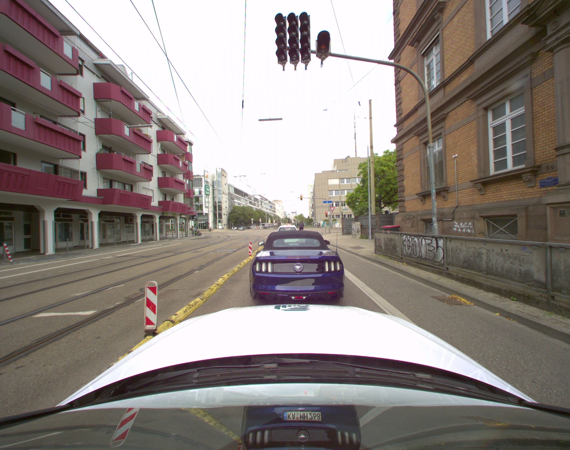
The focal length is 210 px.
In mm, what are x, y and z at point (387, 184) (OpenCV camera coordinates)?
(12484, -4966, 27122)

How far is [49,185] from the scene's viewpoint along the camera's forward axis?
1213cm

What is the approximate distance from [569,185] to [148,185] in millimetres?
28876

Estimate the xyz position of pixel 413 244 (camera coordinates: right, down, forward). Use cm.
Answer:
(390, 63, 671)

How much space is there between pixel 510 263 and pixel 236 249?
12.5 meters

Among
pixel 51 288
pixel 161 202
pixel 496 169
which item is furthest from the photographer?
pixel 161 202

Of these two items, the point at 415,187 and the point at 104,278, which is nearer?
the point at 104,278

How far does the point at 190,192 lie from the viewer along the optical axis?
32440mm

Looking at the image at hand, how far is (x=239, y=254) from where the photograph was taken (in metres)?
11.0

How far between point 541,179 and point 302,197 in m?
24.5

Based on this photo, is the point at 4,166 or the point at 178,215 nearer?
the point at 4,166

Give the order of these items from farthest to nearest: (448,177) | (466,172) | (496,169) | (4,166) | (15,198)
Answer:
(15,198) > (4,166) > (448,177) > (466,172) > (496,169)

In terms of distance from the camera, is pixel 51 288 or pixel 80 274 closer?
pixel 51 288

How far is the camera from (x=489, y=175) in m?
6.82

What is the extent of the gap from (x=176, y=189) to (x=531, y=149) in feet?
97.1

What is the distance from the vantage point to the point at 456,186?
8365 millimetres

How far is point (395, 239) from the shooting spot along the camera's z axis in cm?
777

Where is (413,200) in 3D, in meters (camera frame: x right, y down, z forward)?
(6.52, -1.22, 11.15)

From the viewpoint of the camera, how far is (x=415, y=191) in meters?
11.0

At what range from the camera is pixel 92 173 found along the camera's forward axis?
53.9 feet

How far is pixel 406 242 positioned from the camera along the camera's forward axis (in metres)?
7.14

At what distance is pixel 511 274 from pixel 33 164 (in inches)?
844

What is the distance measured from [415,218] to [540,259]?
25.4ft
